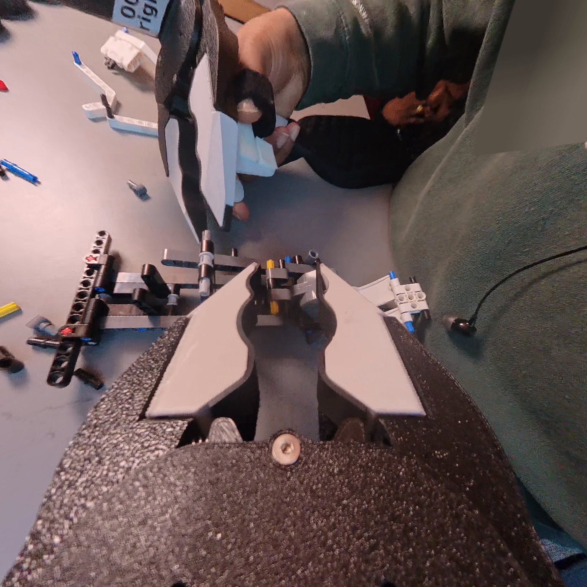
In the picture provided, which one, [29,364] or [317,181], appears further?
[317,181]

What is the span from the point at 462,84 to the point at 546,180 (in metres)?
0.23

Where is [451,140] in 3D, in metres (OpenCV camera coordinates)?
(0.171, -0.165, 0.266)

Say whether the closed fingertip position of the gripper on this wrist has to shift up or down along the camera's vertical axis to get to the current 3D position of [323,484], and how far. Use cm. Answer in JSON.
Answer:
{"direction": "down", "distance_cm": 5.1}

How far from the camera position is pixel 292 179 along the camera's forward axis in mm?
289

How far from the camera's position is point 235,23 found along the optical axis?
431mm

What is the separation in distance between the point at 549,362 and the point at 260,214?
252 millimetres

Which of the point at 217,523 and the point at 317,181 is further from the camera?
the point at 317,181

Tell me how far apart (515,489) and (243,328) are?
80mm

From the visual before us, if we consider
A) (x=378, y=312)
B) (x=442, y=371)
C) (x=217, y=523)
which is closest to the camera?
(x=217, y=523)

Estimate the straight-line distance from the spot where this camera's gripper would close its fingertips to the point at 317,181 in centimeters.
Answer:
19.8

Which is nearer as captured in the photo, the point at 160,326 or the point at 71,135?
the point at 160,326

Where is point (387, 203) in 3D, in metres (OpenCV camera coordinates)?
(0.127, -0.122, 0.333)

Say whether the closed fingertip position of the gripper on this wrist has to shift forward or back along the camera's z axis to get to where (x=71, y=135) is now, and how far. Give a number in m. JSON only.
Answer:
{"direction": "forward", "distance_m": 0.063}

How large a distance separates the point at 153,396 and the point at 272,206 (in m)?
0.23

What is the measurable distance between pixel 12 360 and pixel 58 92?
0.852 feet

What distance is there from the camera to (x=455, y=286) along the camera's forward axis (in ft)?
0.71

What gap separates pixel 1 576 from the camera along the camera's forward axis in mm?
104

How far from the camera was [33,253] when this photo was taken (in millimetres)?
163

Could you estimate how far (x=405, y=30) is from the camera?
25.0cm

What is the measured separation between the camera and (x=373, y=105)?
455 mm

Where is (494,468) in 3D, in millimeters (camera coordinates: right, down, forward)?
(43, 38, 53)

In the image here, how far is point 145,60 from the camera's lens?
299 millimetres

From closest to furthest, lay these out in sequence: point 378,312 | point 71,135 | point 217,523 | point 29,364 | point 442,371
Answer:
point 217,523, point 442,371, point 378,312, point 29,364, point 71,135

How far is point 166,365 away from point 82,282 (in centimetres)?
11.9

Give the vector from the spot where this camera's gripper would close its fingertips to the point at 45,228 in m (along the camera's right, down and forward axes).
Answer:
(-0.175, -0.031, 0.021)

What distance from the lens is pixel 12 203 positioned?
0.17 m
